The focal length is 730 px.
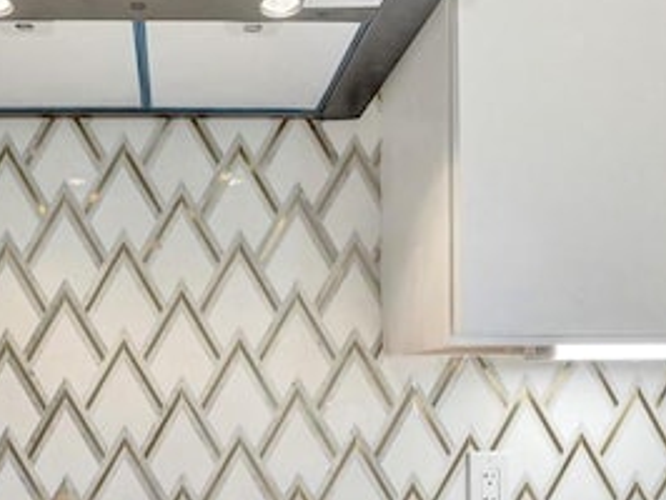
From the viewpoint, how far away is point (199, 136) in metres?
1.28

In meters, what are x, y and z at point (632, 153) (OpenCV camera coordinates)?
(0.37, -0.11, 1.06)

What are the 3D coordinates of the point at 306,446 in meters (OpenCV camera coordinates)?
(-0.05, 0.34, 1.24)

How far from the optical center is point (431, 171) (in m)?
1.09

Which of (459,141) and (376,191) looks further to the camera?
(376,191)

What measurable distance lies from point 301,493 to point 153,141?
662mm

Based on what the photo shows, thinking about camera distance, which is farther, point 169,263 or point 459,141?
point 169,263

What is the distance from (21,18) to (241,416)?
27.4 inches

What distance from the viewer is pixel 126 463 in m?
1.17

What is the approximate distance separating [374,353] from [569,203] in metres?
0.41

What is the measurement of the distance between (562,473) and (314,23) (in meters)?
0.87

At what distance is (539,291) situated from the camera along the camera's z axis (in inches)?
39.6

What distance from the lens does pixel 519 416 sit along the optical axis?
1.34 meters

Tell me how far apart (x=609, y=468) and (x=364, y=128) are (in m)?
0.74

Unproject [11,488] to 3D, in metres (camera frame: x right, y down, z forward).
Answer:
(-0.55, 0.40, 1.12)

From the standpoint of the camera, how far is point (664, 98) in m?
1.09

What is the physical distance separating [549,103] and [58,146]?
0.75 meters

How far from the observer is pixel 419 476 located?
1278mm

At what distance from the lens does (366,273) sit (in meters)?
1.31

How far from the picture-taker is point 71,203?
122 centimetres
